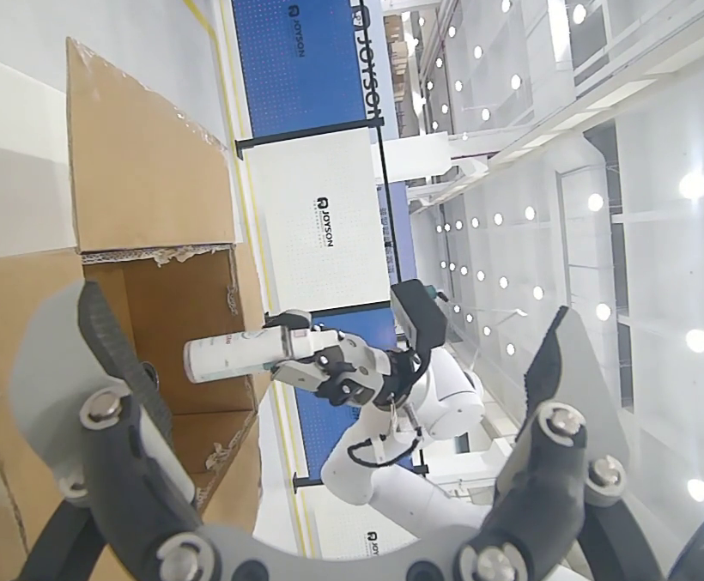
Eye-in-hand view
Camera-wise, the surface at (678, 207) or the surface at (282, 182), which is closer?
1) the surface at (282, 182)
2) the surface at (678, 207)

1

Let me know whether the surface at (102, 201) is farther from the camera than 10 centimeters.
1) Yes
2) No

1

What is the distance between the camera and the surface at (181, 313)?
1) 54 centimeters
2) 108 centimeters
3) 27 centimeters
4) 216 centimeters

1

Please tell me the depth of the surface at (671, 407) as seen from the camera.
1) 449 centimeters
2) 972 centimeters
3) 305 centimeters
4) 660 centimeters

1

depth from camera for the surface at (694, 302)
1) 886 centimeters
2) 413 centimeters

2

